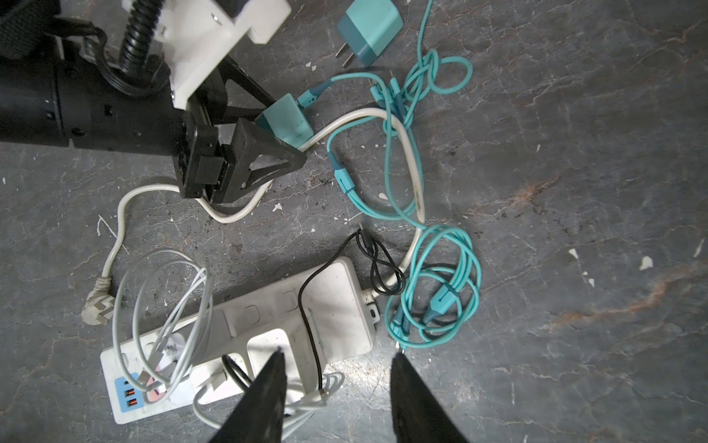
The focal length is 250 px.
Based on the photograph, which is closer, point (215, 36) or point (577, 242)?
point (215, 36)

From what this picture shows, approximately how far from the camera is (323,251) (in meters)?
0.25

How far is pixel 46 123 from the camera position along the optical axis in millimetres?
138

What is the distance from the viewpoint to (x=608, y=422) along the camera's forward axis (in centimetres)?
19.4

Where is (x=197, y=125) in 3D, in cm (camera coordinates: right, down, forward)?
(-9.0, -5.7, 15.8)

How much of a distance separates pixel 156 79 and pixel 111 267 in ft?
0.91

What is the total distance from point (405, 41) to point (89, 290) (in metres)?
0.47

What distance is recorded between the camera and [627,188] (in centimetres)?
19.5

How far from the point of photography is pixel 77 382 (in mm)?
326

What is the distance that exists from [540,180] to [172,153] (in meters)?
0.29

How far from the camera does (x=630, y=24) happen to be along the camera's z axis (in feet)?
0.65

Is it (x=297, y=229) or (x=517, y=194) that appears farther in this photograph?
(x=297, y=229)

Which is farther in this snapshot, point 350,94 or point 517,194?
point 350,94

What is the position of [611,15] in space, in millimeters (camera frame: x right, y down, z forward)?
(220, -155, 200)

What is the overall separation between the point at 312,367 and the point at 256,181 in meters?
0.15

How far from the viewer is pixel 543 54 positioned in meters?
0.21

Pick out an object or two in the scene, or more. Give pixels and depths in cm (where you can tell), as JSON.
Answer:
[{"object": "white cord", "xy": [412, 164]}, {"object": "black cable", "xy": [300, 301]}, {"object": "white power strip", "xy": [336, 306], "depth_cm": 21.8}]

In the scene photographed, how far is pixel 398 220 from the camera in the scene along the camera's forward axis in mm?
236
